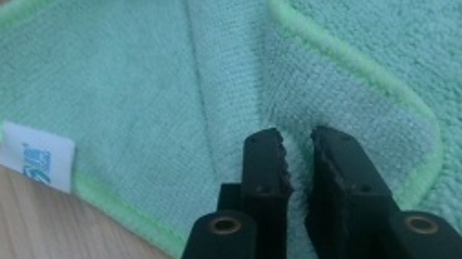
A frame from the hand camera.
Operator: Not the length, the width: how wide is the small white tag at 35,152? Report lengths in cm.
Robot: 1.5cm
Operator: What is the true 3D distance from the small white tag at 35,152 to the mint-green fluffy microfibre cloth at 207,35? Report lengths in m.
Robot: 0.063m
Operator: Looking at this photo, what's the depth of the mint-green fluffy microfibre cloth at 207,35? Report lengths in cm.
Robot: 13.0cm
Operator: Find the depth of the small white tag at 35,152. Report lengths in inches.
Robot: 4.6in
